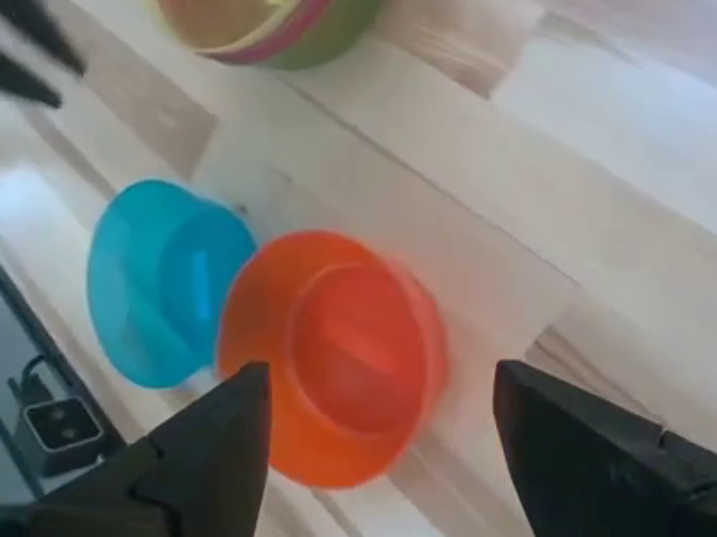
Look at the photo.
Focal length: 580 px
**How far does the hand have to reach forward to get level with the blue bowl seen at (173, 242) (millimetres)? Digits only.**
267

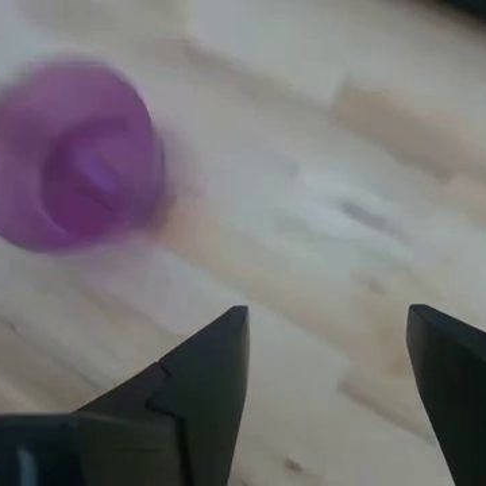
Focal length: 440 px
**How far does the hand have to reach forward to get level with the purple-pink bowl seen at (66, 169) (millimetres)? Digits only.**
204

